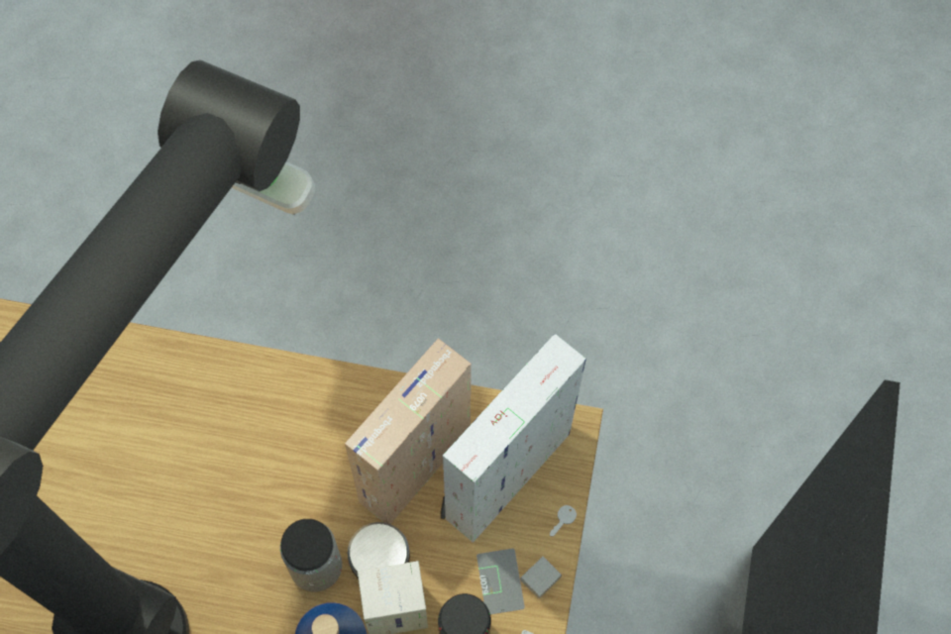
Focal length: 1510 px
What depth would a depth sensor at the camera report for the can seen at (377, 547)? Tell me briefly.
2.07 meters, roughly.
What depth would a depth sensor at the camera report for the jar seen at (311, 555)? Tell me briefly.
1.96 meters, roughly.
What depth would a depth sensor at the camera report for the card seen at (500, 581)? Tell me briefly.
2.09 meters, roughly.
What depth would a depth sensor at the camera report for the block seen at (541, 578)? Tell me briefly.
2.07 meters, roughly.
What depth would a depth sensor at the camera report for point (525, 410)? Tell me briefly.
1.85 meters, roughly.
